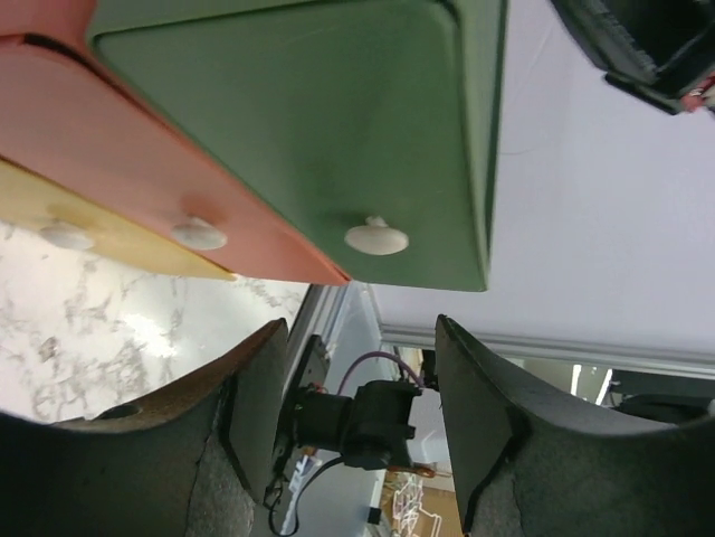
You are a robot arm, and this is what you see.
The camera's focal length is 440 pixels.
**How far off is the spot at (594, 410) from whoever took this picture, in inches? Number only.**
2.9

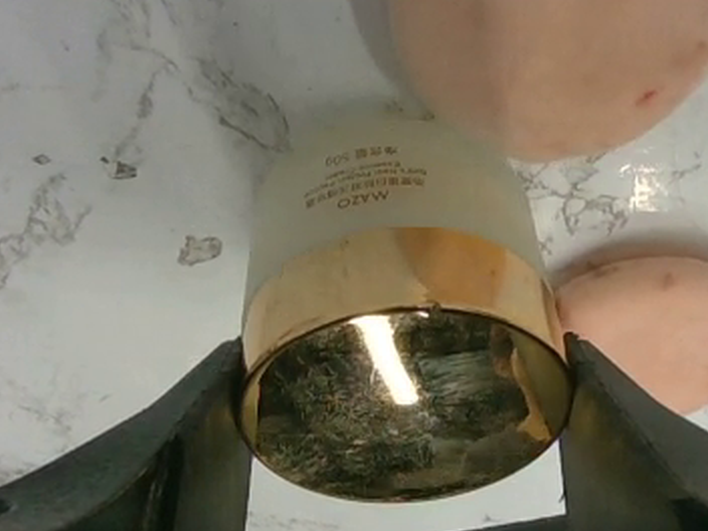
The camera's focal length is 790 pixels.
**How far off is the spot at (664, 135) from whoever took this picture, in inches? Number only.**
6.0

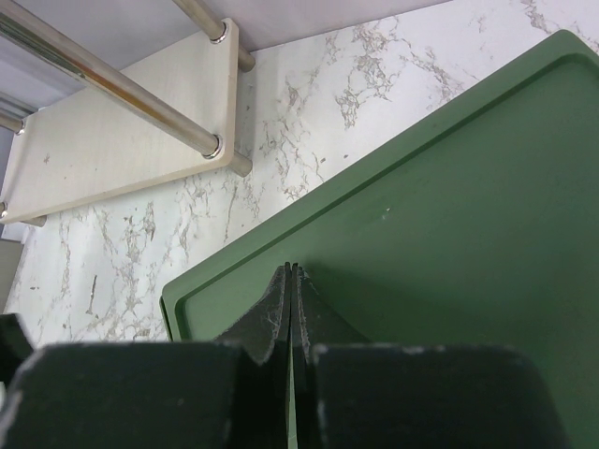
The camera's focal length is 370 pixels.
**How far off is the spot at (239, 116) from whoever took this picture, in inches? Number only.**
19.6

